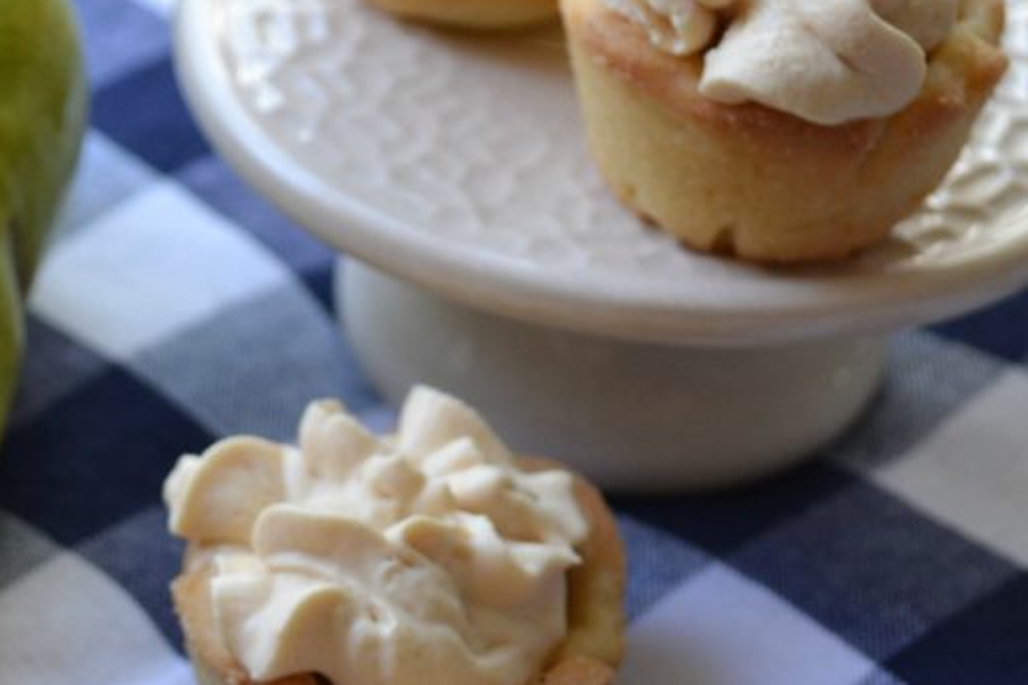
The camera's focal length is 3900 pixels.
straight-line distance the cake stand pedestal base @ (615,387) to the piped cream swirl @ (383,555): 5.5 cm.
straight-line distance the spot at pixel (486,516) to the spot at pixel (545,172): 5.1 cm.
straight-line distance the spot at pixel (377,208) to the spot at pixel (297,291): 5.8 cm.
